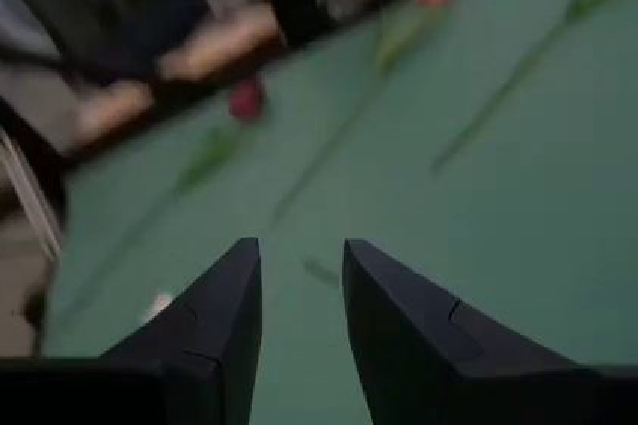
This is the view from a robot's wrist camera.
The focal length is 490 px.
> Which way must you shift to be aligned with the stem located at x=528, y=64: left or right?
right
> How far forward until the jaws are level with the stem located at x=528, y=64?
31.5 cm
